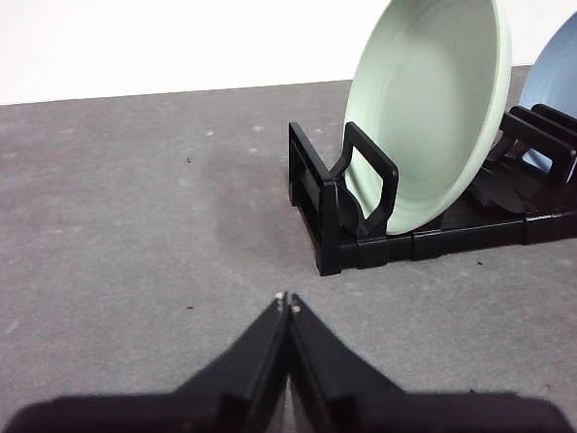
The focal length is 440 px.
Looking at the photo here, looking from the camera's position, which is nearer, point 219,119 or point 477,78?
point 477,78

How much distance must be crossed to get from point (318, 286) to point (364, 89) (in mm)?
200

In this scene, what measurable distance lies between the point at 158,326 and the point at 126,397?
243 mm

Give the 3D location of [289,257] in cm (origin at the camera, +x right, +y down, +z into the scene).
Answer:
(0.1, 3.3, 34.8)

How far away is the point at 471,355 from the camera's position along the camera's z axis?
26.3 centimetres

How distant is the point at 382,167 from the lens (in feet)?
1.067

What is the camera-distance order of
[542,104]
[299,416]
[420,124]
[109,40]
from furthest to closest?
[109,40] → [542,104] → [420,124] → [299,416]

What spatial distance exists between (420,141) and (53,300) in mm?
297

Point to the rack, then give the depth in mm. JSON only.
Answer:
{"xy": [358, 220], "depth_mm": 348}

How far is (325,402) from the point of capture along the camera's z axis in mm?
73

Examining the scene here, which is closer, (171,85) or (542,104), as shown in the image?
(542,104)

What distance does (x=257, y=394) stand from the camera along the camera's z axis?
0.263 feet

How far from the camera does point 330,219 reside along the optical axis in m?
0.308

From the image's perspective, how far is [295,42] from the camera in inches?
28.86

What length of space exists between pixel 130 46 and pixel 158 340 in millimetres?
561

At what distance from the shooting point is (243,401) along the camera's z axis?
7.1cm

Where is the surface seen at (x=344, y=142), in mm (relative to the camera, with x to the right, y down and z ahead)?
(51, -68, 401)

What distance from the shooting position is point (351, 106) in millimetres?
418
